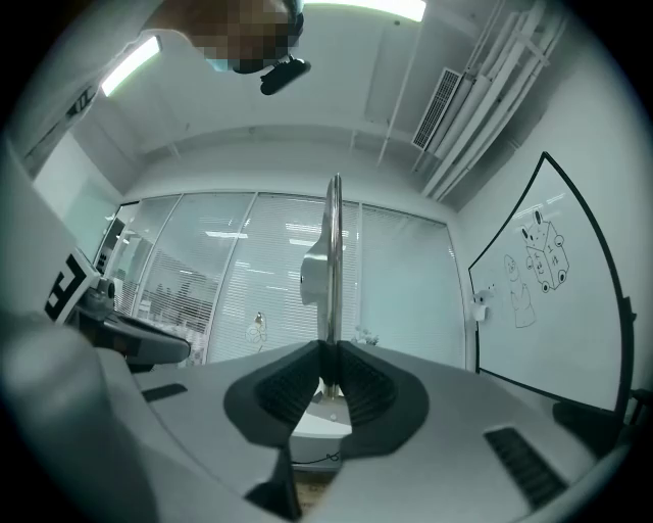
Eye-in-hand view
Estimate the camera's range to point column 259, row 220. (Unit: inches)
around 54.2 inches

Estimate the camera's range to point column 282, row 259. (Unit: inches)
around 48.7 inches

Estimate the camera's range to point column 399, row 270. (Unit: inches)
around 50.5 inches

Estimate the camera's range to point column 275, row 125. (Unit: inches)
around 64.2 inches

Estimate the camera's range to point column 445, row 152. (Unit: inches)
around 49.4 inches

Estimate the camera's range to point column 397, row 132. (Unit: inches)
around 58.2 inches

